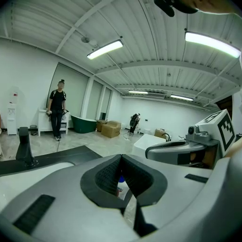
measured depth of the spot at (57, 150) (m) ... 1.3
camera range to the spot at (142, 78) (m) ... 3.0
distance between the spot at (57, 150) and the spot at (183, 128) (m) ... 6.1
